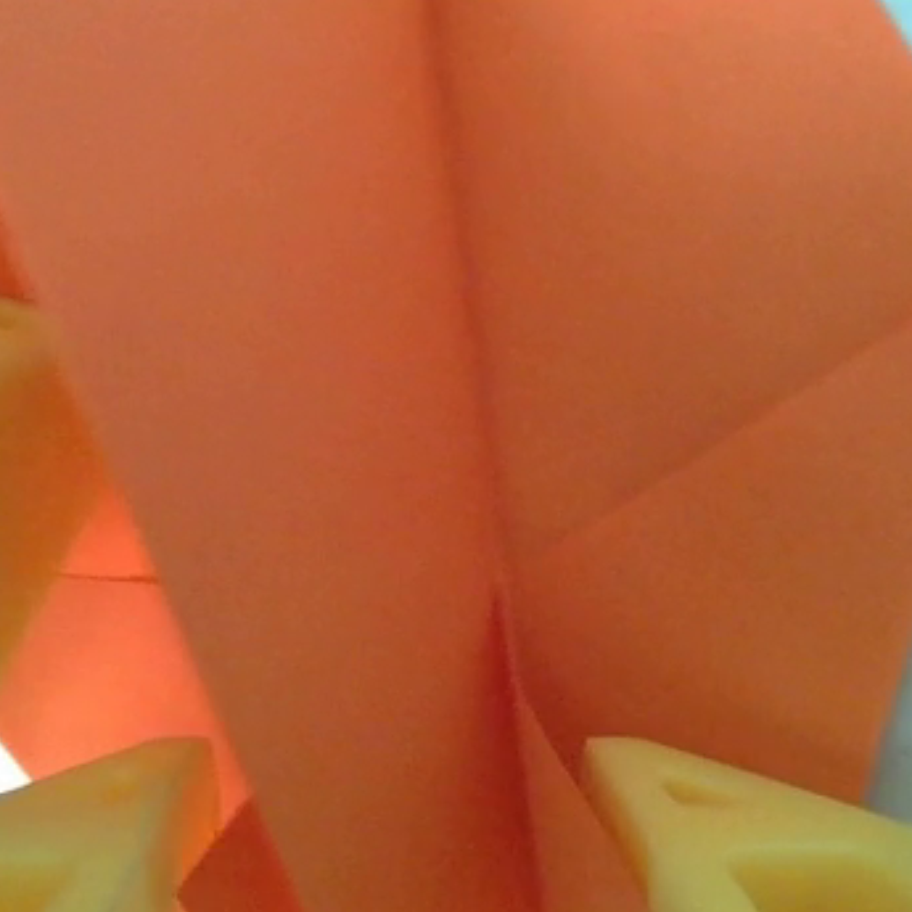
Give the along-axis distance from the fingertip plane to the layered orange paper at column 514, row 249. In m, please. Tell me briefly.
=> That'd be 0.026m.
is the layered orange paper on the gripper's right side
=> yes
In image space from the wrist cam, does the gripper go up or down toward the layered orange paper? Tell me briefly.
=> Up, in the camera frame.
